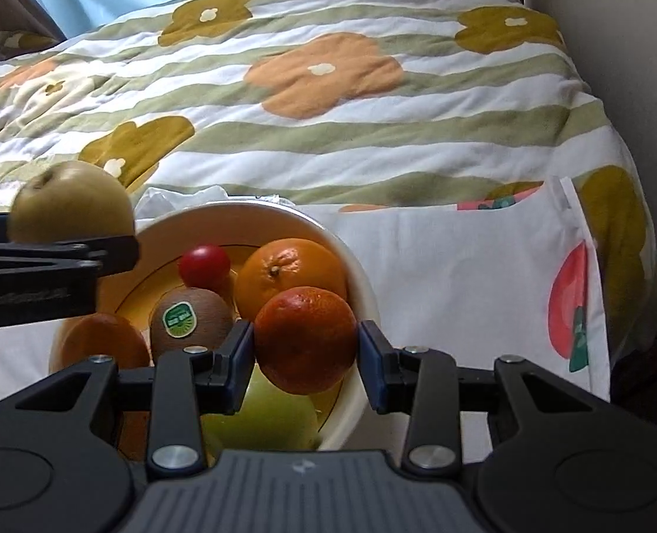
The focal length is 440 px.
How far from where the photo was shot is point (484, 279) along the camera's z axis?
0.863 feet

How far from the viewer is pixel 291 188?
0.590 metres

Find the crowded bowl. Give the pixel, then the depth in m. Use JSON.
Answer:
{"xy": [358, 277], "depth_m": 0.235}

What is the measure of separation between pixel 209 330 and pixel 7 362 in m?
0.201

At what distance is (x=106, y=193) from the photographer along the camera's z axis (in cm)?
19.6

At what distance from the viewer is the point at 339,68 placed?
2.413ft

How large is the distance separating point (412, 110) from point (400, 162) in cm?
12.9

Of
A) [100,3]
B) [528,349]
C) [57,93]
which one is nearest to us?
[528,349]

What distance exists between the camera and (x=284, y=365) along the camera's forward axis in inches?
5.11

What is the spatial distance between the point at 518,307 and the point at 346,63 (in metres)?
0.638

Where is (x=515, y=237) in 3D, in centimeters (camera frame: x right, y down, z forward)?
(12.4, -1.7, 27.1)

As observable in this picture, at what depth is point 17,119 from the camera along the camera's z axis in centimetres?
86.0

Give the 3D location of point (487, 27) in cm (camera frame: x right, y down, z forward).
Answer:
(33.1, -47.6, 75.1)

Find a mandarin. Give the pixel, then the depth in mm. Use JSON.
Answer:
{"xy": [305, 339], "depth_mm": 128}

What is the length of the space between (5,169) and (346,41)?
0.809 m

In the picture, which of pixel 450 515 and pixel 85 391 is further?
pixel 85 391

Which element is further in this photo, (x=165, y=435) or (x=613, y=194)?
(x=613, y=194)

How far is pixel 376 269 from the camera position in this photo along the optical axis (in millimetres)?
282

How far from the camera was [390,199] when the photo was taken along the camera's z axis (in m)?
0.542
